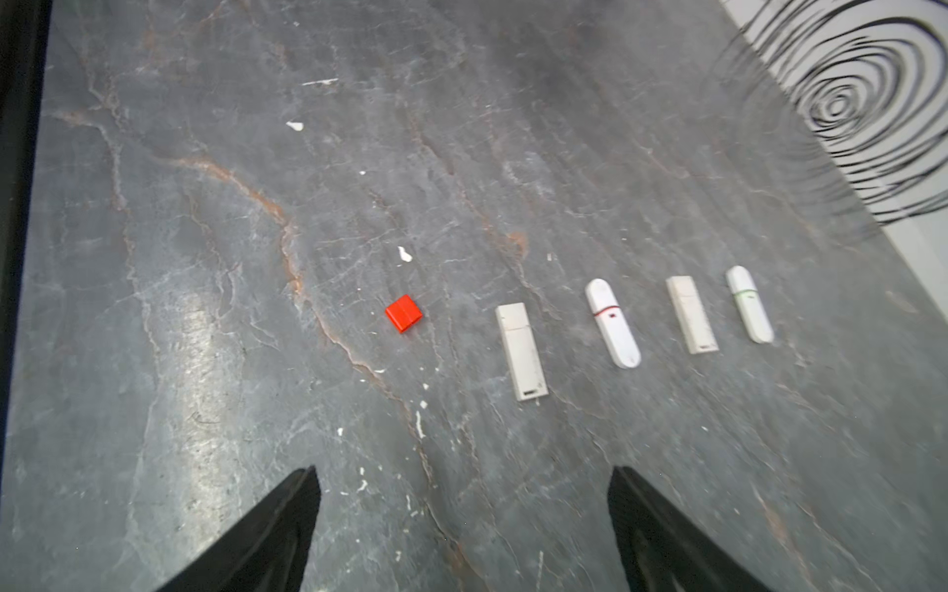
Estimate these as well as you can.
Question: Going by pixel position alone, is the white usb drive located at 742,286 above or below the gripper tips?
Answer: Above

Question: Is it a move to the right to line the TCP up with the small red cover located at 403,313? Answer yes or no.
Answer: No

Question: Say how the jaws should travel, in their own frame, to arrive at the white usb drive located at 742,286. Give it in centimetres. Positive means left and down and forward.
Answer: -22.5, 2.8, 18.4

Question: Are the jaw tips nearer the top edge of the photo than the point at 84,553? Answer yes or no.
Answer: Yes

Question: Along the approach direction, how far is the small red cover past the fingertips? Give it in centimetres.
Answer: 10.8

